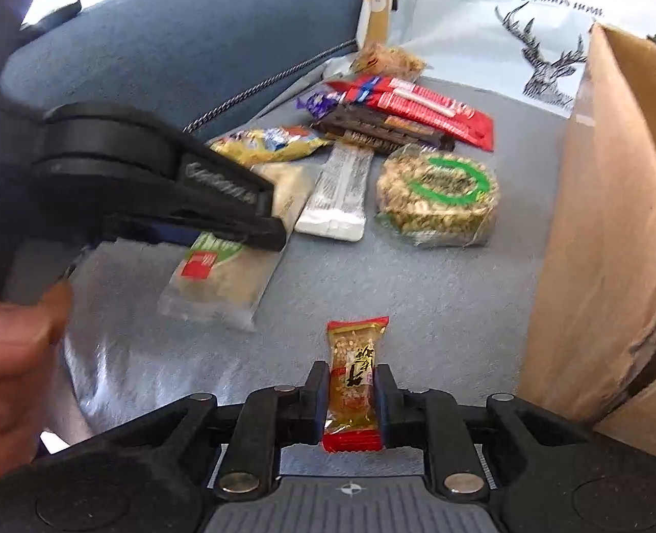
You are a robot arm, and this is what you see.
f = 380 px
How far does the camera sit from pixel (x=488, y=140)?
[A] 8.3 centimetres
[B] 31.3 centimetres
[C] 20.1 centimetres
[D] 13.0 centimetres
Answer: B
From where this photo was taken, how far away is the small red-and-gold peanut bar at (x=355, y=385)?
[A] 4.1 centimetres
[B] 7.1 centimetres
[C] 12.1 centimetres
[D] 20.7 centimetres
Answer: C
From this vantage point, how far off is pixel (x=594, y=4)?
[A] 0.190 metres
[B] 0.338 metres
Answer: B
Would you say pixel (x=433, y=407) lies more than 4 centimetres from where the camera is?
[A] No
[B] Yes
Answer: B
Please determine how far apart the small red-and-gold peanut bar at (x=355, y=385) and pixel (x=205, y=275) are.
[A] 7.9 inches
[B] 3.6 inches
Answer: B
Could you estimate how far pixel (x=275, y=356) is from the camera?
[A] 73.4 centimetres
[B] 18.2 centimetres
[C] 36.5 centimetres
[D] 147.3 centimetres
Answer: B
